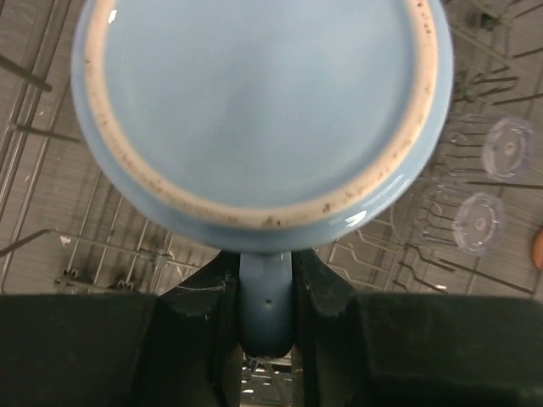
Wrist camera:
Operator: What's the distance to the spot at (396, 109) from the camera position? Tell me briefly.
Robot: The z-distance from the camera to the spot at (396, 109) is 3.2 inches.
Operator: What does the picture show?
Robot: A black gripper holds a light blue mug by its handle, with the mug's underside facing the camera, above a metal wire rack.
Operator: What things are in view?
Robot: Light blue mug, black gripper, wire rack, clear plastic discs
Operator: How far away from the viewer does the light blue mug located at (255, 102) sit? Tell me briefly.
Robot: The distance from the camera to the light blue mug located at (255, 102) is 3.3 inches.
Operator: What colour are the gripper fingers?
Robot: Black
